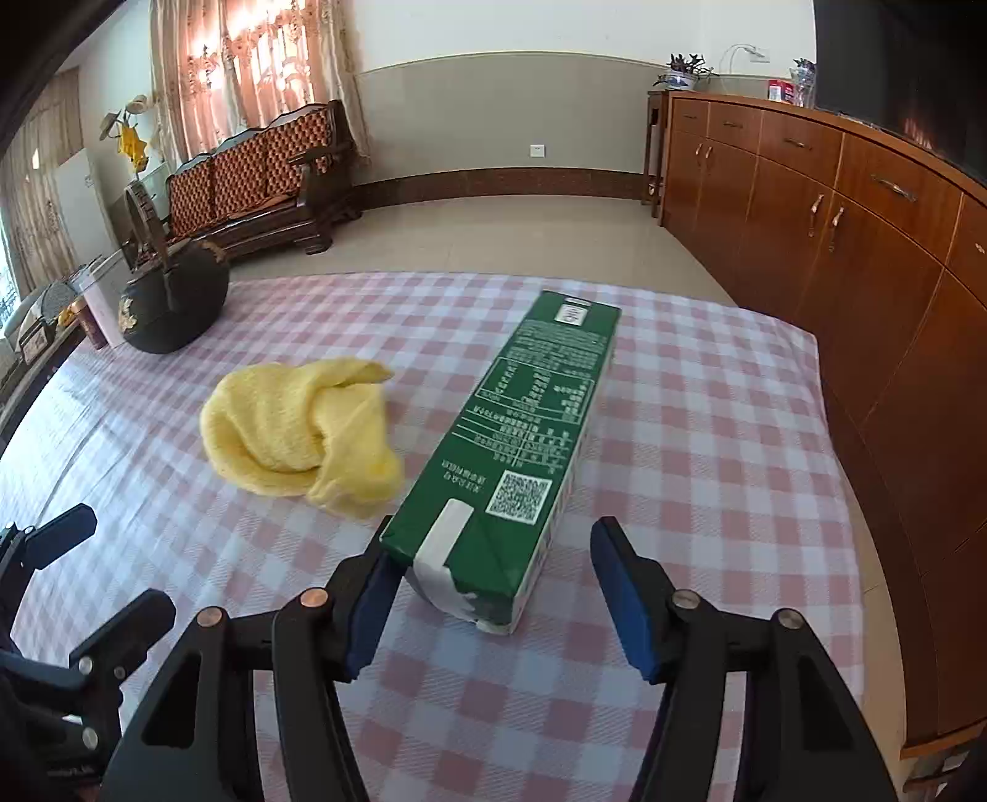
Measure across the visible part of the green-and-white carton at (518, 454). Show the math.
Real span ≈ 3.8 cm
Edge pixels: (452, 426), (570, 477)
Span in the image = sqrt((570 - 452)^2 + (477 - 426)^2) = 129 px
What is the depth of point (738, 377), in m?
0.20
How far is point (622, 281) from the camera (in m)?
1.23
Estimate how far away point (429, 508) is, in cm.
9.7
